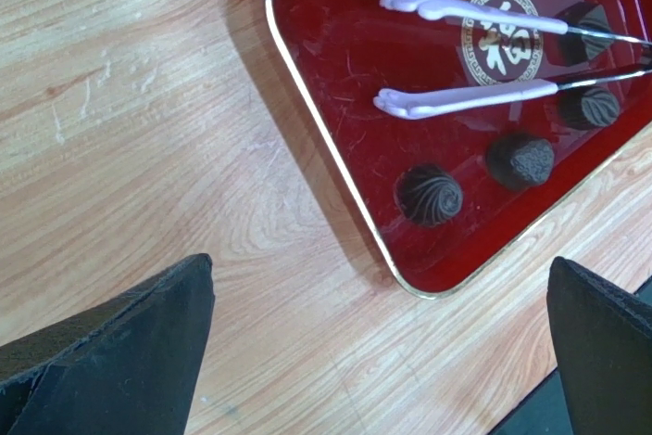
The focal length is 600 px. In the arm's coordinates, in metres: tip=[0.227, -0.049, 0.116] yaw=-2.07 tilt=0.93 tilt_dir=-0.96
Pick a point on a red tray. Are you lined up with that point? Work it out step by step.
Red tray: pixel (359, 48)
Going straight down, the gripper lands at: (241, 226)
Gap right in the image: about 0.052 m
Gap up in the image: about 0.075 m
Image right, in the arm's axes = (cos(yaw), sin(yaw)) = (cos(-2.07), sin(-2.07)) = (-0.479, -0.878)
Image up, in the arm's axes = (-sin(yaw), cos(yaw)) = (0.878, -0.479)
Move = gap right * image right + gap up * image up = 0.052 * (-0.479, -0.878) + 0.075 * (0.878, -0.479) = (0.041, -0.082) m
New position = tip + move = (0.227, -0.049) + (0.041, -0.082) = (0.268, -0.131) m
Length of the move = sqrt(0.041^2 + (-0.082)^2) = 0.092 m
Lined up (within 0.02 m)? 0.092 >= 0.02, so no
